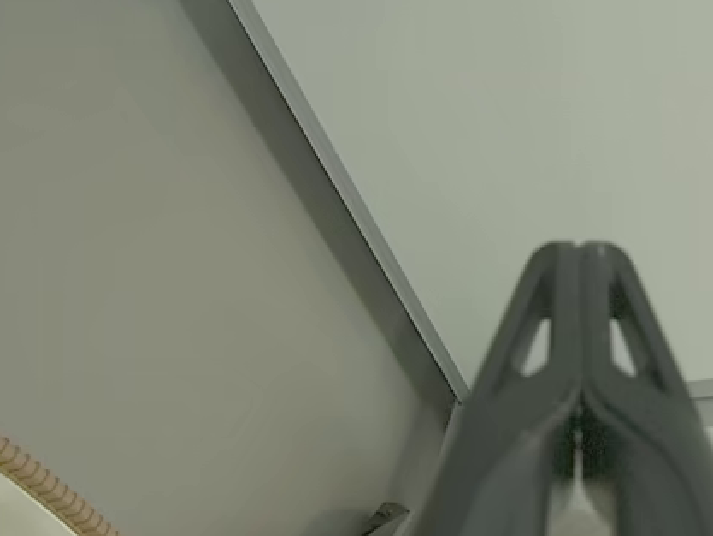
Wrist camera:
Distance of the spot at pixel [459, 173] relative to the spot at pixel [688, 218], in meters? 0.222 m.
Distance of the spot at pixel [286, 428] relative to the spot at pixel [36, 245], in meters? 0.301 m.
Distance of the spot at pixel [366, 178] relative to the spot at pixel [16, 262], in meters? 0.325 m.
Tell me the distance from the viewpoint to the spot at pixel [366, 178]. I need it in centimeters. 83.4 cm.
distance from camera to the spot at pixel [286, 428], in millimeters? 837 mm.
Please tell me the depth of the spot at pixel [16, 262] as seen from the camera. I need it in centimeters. 62.7 cm.
